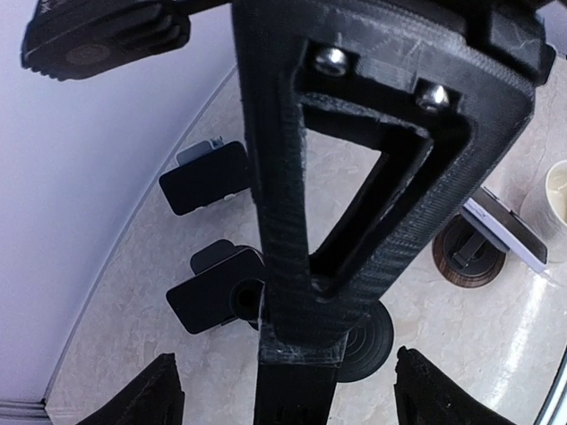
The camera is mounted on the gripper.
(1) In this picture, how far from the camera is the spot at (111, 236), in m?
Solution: ~0.565 m
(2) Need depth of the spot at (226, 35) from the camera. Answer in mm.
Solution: ~614 mm
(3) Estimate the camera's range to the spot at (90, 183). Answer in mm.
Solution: ~492 mm
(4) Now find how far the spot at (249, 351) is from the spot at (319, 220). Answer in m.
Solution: ~0.197 m
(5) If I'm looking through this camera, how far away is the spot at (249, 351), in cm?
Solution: ~38.2 cm
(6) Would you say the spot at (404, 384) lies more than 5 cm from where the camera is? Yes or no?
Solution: Yes
